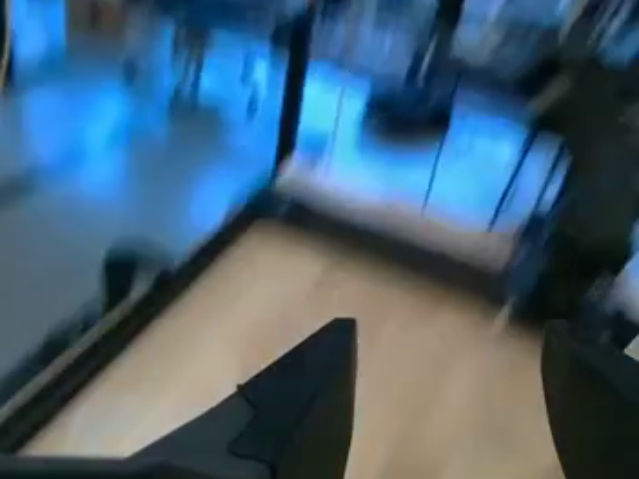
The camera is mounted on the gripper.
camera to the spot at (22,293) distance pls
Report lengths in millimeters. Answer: 1832 millimeters
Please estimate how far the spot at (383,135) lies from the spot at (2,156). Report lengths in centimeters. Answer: 160.9 centimeters
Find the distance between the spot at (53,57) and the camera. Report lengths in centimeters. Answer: 325.2 centimeters
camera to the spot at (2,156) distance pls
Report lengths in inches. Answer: 94.7 inches
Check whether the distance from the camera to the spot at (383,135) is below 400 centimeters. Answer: yes
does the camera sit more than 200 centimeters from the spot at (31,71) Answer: yes
